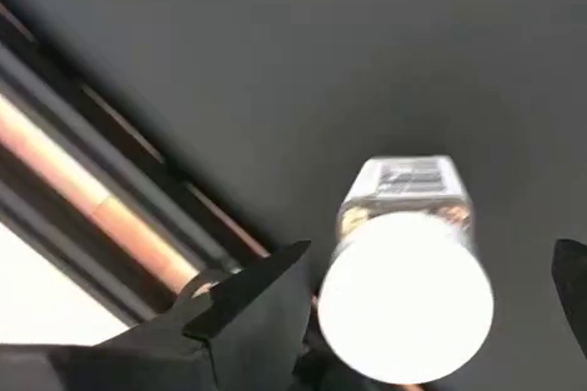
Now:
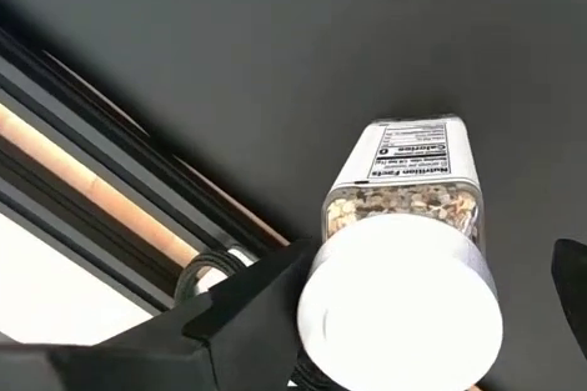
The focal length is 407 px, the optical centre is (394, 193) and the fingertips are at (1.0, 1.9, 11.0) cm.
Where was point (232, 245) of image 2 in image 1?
[232, 266]
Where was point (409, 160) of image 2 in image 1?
[408, 183]
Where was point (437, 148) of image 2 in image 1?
[432, 175]
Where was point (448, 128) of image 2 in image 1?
[440, 162]
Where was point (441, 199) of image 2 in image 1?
[439, 210]
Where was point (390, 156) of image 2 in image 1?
[392, 181]
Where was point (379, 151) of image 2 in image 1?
[382, 177]
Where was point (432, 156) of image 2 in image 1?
[428, 181]
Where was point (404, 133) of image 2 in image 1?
[401, 165]
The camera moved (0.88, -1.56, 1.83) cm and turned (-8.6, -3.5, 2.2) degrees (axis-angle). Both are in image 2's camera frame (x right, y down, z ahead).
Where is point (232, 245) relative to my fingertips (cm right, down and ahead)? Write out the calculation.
Same point in image 1: (232, 266)
Lens distortion: small
Corrected for the turn = (232, 266) rotated by (8.6, 3.5, -2.2) degrees = (264, 209)
Disparity in y = 209 - 245 = -36 px
Pixels from centre = 209 - 193 = 16 px
Depth = (focal length * move down - pixels from centre * move ahead) / disparity = (407 * (-1.56) - 16 * 1.83) / (-36) = (-634.92 - 29.28) / (-36) = -664.2 / (-36) = 18.5 cm
Right of the camera = (x - centre x) * depth / focal length = (232 - 394) * 18.5 / 407 = -7.4 cm
Down from the camera = (y - centre y) * depth / focal length = (245 - 193) * 18.5 / 407 = 2.4 cm
From the fingertips = (right, down, depth) - fingertips = (-7.4, 2.4, 18.5) - (1.0, 1.9, 11.0) = (-8.4, 0.5, 7.5) cm
Between the fingers? no
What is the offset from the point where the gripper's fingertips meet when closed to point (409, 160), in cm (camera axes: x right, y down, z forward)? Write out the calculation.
Same point in image 1: (408, 183)
Lens distortion: small
Corrected for the turn = (408, 183) rotated by (8.6, 3.5, -2.2) degrees = (432, 120)
Disparity in y = 120 - 160 = -40 px
Pixels from centre = 120 - 193 = -73 px
Depth = (focal length * move down - pixels from centre * move ahead) / disparity = (407 * (-1.56) - (-73) * 1.83) / (-40) = (-634.92 - (-133.59)) / (-40) = -501.33 / (-40) = 12.5 cm
Right of the camera = (x - centre x) * depth / focal length = (409 - 394) * 12.5 / 407 = 0.5 cm
Down from the camera = (y - centre y) * depth / focal length = (160 - 193) * 12.5 / 407 = -1.0 cm
From the fingertips = (right, down, depth) - fingertips = (0.5, -1.0, 12.5) - (1.0, 1.9, 11.0) = (-0.5, -2.9, 1.5) cm
Between the fingers? no
